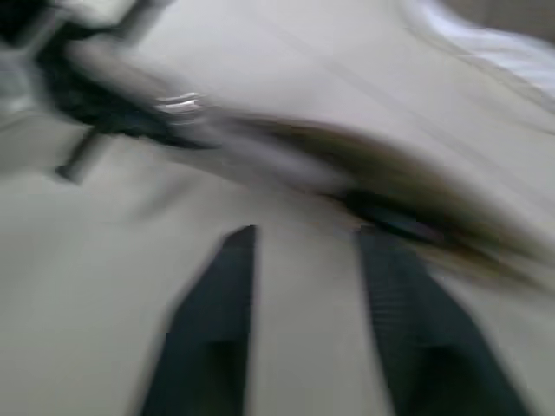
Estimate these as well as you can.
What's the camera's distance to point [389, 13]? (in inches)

About 16.5 in.

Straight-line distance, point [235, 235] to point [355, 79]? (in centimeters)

About 29.7 cm.

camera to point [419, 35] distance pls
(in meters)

About 0.376 m.

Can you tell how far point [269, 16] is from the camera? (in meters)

About 0.403 m.

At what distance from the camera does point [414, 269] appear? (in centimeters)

About 7.4 cm.

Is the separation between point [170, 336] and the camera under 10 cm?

Yep.

